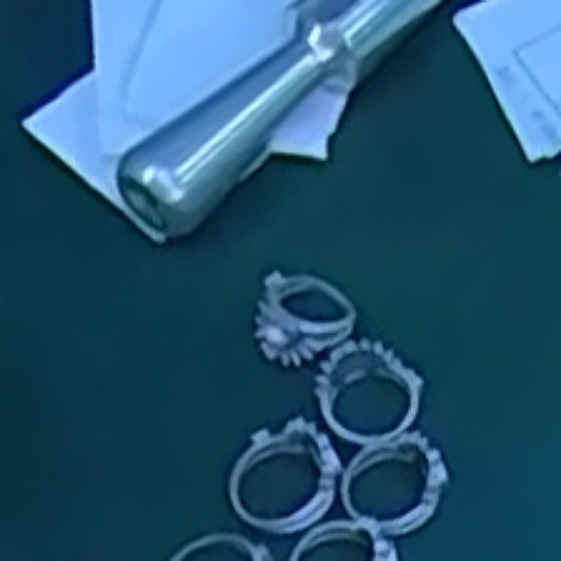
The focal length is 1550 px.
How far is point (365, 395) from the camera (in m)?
0.33
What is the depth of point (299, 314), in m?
0.34
